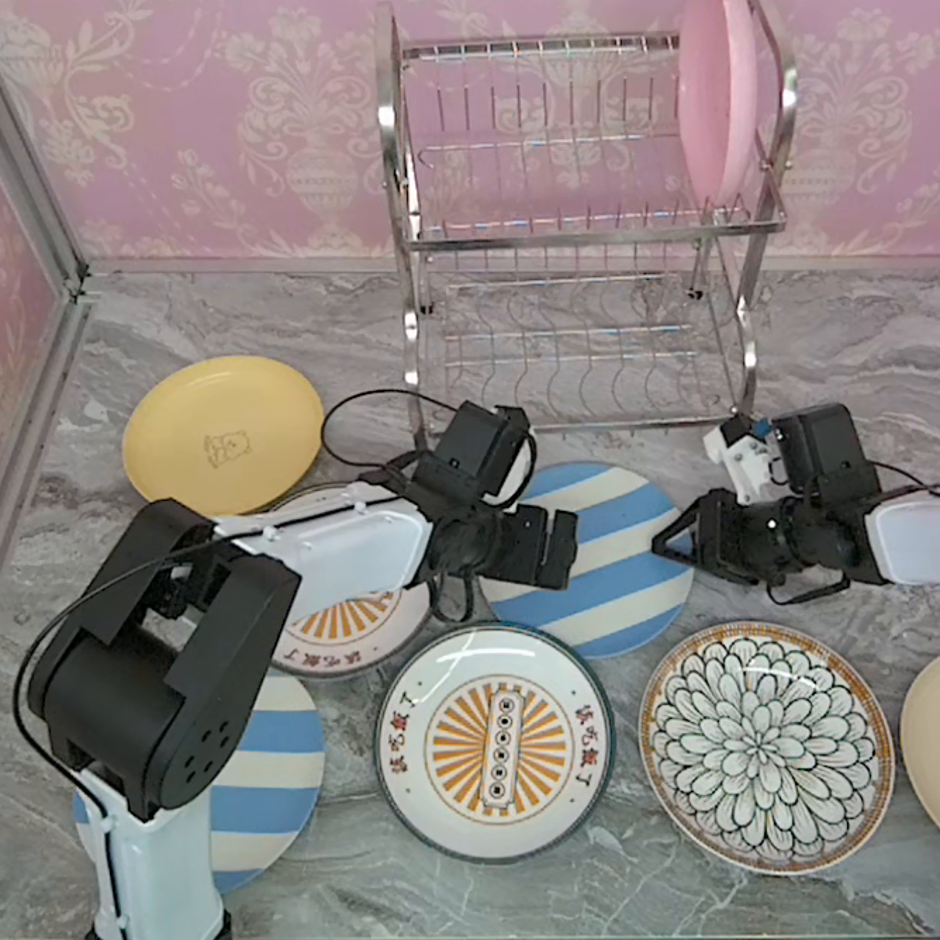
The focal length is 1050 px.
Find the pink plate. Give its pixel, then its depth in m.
(729, 82), 0.762 m
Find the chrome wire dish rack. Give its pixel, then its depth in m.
(557, 272), 1.239 m
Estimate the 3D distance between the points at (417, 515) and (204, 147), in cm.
63.1
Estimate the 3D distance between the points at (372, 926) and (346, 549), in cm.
36.1
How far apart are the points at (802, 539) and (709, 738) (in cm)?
18.6
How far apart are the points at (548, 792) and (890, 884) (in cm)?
27.3
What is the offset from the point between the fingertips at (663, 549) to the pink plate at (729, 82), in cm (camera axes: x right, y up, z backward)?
1.7, 37.9, 22.0
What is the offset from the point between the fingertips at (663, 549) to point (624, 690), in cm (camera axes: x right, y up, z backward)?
-4.4, -11.0, 7.2
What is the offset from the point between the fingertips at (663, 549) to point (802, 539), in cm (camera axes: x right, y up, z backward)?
9.5, 3.1, 13.0
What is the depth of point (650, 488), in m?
1.028
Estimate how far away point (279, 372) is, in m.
1.105
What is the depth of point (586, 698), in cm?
89.1
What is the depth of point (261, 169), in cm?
116.9
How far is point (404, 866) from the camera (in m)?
0.824
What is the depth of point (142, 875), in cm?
57.1
